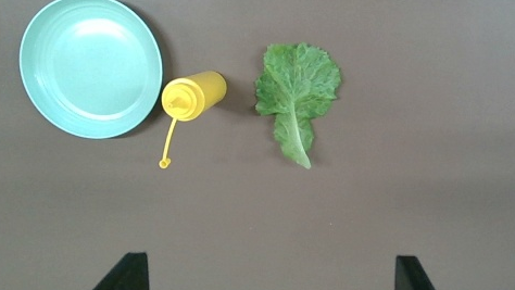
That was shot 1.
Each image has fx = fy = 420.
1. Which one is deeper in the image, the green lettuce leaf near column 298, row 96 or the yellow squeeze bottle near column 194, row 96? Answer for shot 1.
The green lettuce leaf.
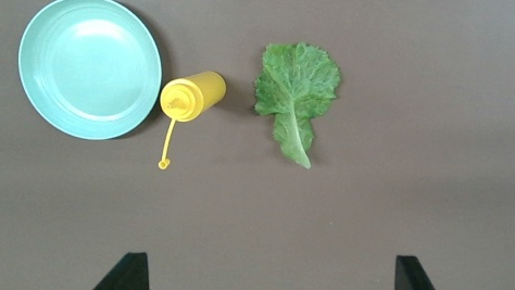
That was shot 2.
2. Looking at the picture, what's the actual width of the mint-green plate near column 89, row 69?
19.9 cm.
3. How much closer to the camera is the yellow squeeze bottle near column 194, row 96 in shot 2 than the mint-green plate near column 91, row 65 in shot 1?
13.8 cm.
